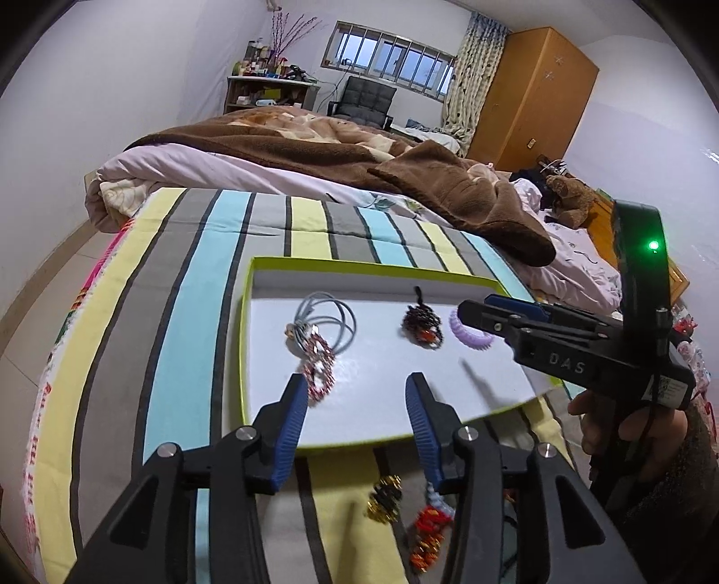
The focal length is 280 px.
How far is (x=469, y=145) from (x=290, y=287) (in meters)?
2.583

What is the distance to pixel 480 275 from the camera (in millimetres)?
378

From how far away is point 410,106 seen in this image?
2.032 meters

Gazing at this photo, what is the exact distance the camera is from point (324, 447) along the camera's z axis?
12.6 centimetres

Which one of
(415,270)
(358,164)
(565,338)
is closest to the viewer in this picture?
(565,338)

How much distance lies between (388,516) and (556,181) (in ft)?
5.530

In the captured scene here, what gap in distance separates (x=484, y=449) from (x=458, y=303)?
251mm

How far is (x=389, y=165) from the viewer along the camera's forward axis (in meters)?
0.678

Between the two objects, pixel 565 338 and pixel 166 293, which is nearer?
pixel 565 338

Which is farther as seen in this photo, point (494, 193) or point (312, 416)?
point (494, 193)

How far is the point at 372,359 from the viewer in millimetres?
215

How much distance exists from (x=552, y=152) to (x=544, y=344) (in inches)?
92.78

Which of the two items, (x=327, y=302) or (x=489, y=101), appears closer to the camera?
(x=327, y=302)

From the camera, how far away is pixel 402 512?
137mm

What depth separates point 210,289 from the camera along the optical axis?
216mm

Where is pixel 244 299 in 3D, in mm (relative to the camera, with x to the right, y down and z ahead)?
(-76, -7, 178)

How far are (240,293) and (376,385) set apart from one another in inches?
5.37

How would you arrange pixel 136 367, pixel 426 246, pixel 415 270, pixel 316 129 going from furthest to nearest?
pixel 316 129
pixel 426 246
pixel 415 270
pixel 136 367

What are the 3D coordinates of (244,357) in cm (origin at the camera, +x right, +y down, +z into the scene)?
(-6.8, 2.9, 15.8)

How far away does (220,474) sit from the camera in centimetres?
5.7

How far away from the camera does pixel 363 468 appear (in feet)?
0.502

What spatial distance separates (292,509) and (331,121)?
4.179 ft

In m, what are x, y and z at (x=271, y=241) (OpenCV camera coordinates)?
(-0.091, -0.074, 0.286)
